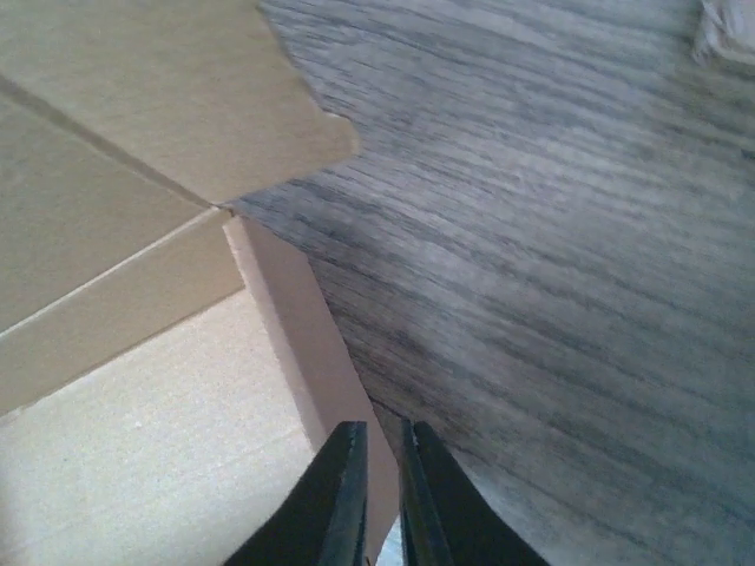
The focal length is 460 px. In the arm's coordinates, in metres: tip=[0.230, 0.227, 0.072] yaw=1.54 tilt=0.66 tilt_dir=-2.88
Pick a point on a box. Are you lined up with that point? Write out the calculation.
Box: at (177, 377)
Spot straight below the gripper: (422, 419)
Error right in the image ≈ -0.093 m
Error up in the image ≈ 0.013 m
Image right, in the arm's axes = (cos(yaw), sin(yaw)) = (cos(1.54), sin(1.54)) = (0.031, 1.000)
Image up, in the arm's axes = (-sin(yaw), cos(yaw)) = (-1.000, 0.031)
Move = error right × image right + error up × image up = -0.093 × (0.031, 1.000) + 0.013 × (-1.000, 0.031) = (-0.016, -0.093) m
Goal = tip + move = (0.230, 0.227) + (-0.016, -0.093) = (0.214, 0.134) m
Length of the move = √((-0.016)² + (-0.093)²) = 0.094 m
Lined up (within 0.02 m)? 0.094 ≥ 0.02, so no
